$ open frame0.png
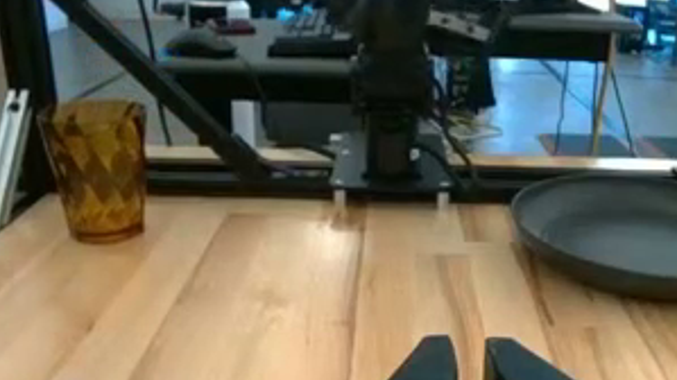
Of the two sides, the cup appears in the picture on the left.
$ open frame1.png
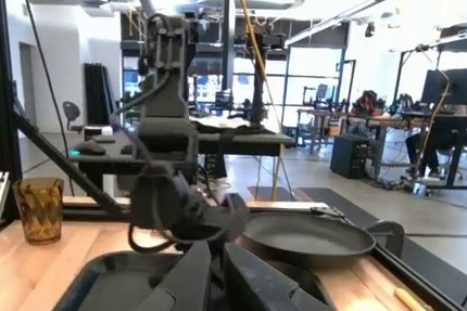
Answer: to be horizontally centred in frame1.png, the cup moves right.
